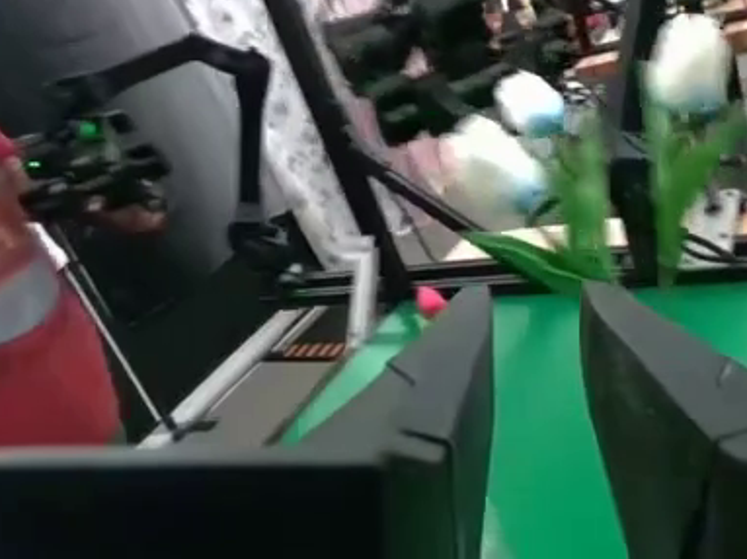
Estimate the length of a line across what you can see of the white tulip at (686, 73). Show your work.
True span: about 4.6 cm
Edge pixels: (681, 111), (695, 16)
Span in pixels = sqrt((695 - 681)^2 + (111 - 16)^2) = 96 px
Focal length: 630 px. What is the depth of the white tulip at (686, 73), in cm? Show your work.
Depth = focal length * true span / span in pixels = 630 * 4.6 / 96 = 30.2 cm
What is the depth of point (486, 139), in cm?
51.0
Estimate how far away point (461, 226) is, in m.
0.80
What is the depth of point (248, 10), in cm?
284.8
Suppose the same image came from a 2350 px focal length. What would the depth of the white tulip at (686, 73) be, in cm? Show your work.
Depth = focal length * true span / span in pixels = 2350 * 4.6 / 96 = 112.6 cm
